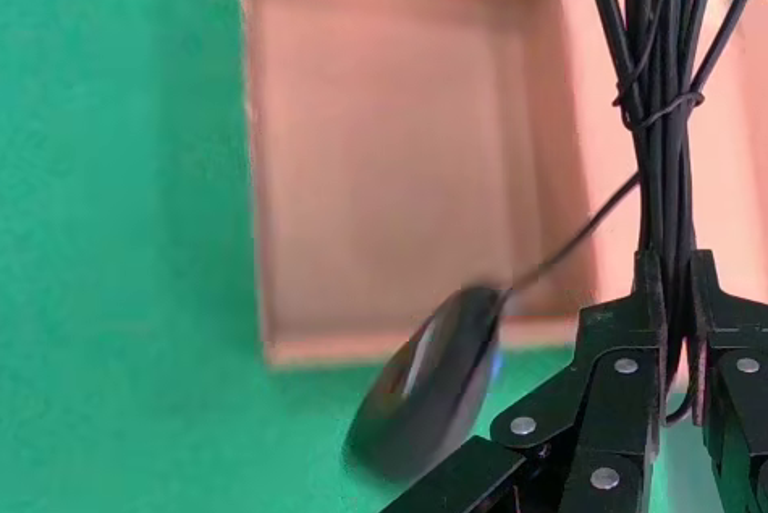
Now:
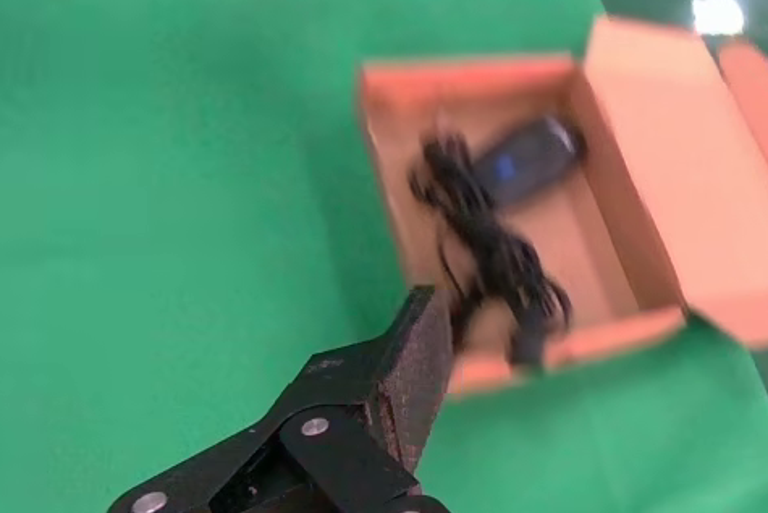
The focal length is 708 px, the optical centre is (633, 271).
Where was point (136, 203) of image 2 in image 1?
out of view
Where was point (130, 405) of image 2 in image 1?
out of view
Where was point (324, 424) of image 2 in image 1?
on the gripper
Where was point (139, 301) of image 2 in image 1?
out of view
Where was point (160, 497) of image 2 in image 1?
on the gripper
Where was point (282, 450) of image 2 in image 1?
on the gripper
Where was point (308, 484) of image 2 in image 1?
on the gripper
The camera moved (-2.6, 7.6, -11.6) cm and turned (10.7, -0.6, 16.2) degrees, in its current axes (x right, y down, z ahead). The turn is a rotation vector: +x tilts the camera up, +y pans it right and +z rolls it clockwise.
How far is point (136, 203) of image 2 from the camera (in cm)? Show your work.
Same point in image 1: out of view, so can't triangulate
Depth ≈ 44.5 cm
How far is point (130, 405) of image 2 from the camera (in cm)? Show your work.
Same point in image 1: out of view, so can't triangulate
Depth ≈ 39.6 cm
